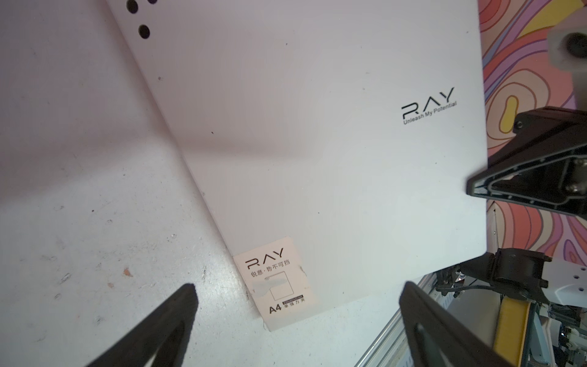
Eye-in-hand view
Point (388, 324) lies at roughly 361 mm from the camera.
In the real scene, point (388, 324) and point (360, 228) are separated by 278 mm, point to point.
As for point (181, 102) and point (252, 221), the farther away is point (252, 221).
